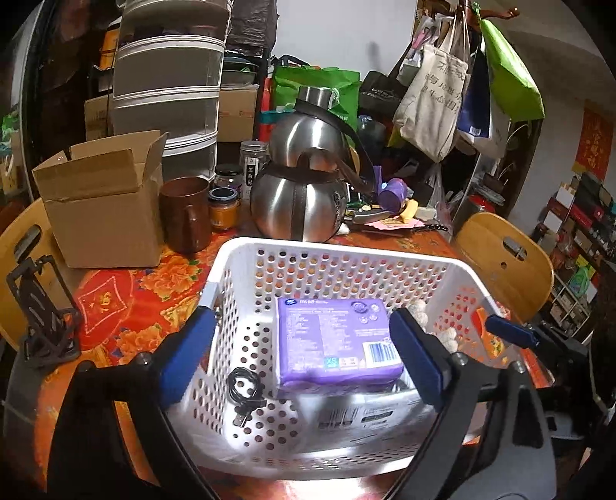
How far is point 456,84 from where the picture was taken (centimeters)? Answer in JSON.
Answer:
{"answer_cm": 50.4}
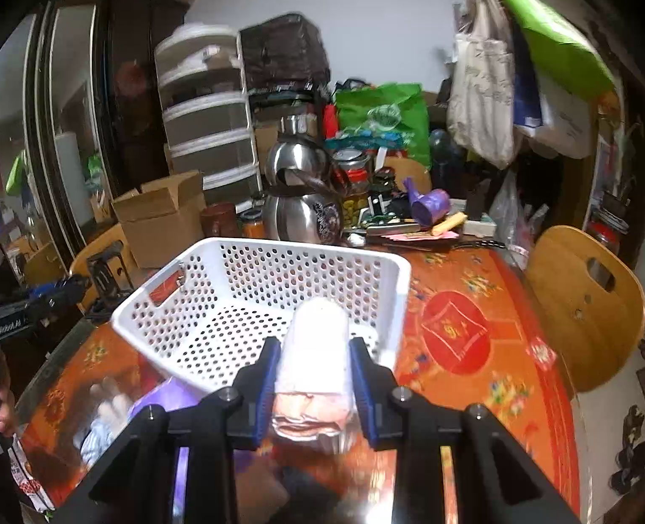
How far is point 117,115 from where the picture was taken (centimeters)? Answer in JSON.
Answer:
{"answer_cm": 68.3}
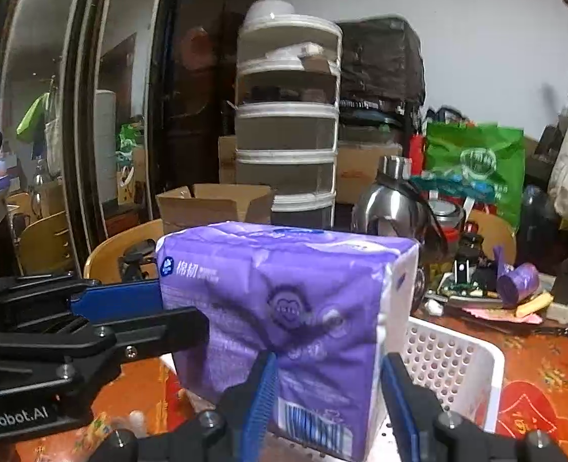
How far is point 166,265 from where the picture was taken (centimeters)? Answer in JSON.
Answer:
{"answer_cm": 14.7}
